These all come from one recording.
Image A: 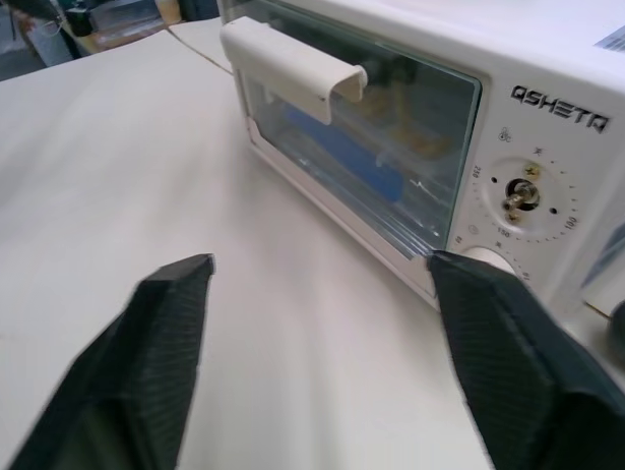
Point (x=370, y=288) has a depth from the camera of 12.1 in.
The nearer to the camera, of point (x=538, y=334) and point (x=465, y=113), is point (x=538, y=334).
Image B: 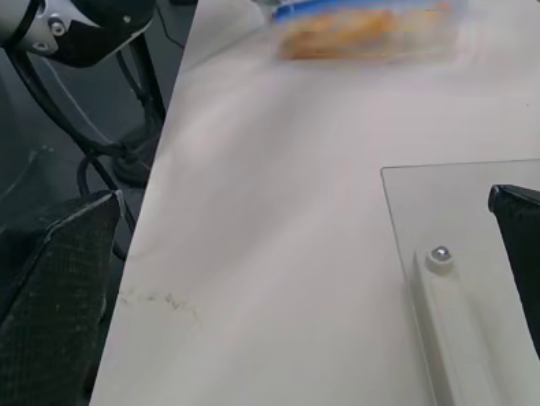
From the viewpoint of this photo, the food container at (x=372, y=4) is 18.7 in away.
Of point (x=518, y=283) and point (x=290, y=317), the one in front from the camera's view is point (x=518, y=283).
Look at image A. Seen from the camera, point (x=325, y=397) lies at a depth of 10.0 in.
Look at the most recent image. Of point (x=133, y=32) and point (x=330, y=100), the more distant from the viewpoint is point (x=330, y=100).
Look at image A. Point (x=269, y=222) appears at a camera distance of 14.5 in.
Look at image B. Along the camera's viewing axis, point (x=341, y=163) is 15.3 in out.
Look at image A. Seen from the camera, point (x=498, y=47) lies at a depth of 6.2 in.
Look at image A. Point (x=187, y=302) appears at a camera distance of 3.2 in.
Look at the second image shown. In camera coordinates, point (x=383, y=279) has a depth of 11.9 in.
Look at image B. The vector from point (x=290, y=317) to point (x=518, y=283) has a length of 8.2 in.
